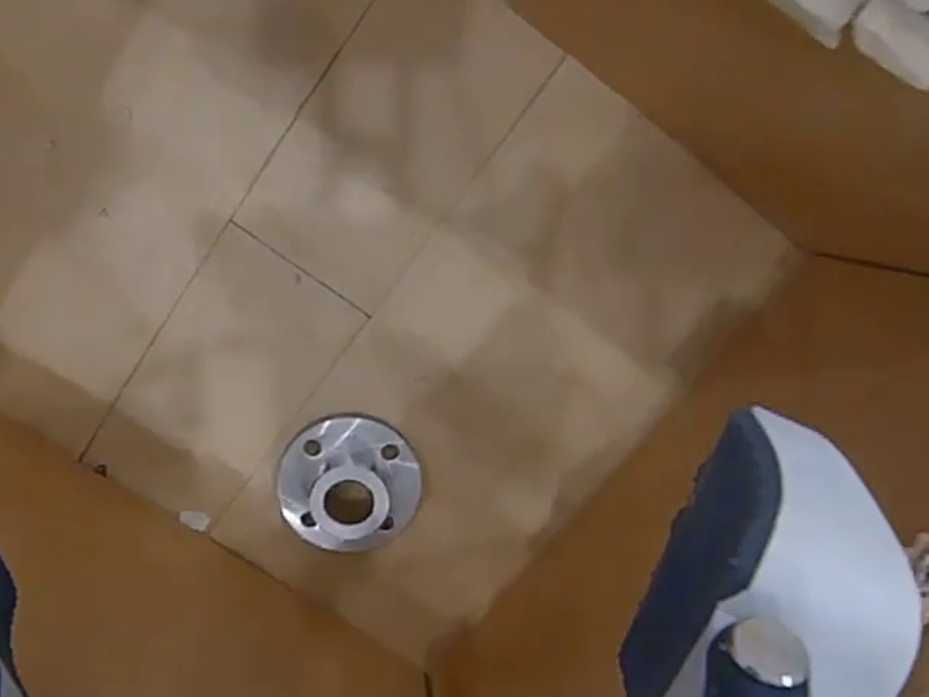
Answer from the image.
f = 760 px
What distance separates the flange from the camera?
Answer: Its depth is about 0.295 metres.
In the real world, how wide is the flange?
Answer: Best guess: 0.057 metres.
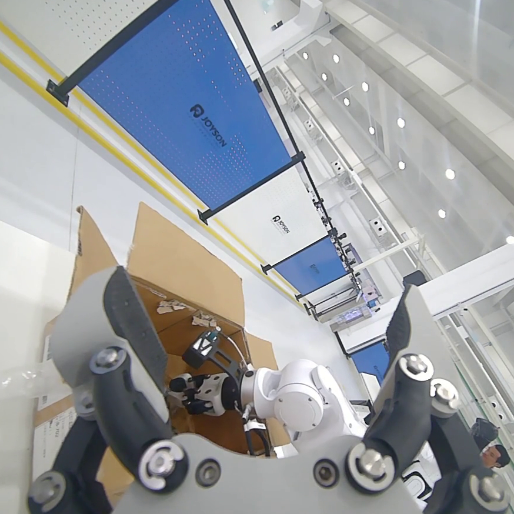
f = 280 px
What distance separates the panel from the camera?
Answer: Its depth is about 1.953 metres.
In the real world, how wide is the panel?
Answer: Best guess: 0.904 metres.
